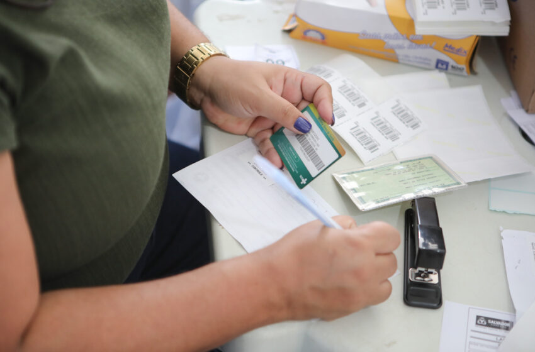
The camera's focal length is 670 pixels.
Is the blue ballpoint pen more in the foreground than the green and white card at [308, 148]? Answer: yes
Range to the white paper form at [246, 197] (cm)? Answer: 58 centimeters
how far is it the blue ballpoint pen at [292, 190] to the black stapler at [422, 254]
Answer in cm. Answer: 13 centimeters
Does the gold wristwatch appear deeper in the image than the black stapler? Answer: yes
So how far away from us is the surface at [333, 258] in this picture (cm)? Answer: 49 centimeters
Camera-wise, the surface at [439, 4] or the green identification document at [398, 181], which is closer? Answer: the green identification document at [398, 181]
